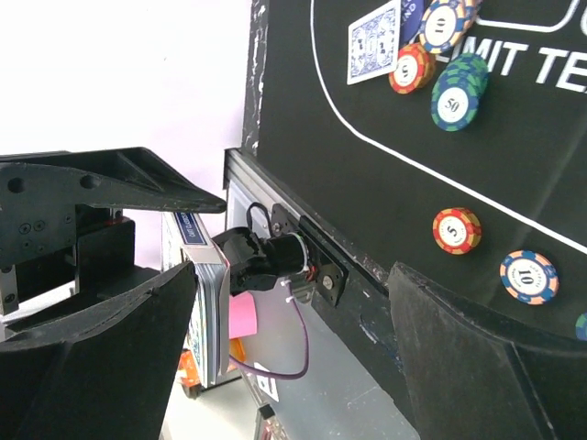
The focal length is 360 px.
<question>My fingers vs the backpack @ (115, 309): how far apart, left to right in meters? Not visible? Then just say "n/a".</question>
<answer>n/a</answer>
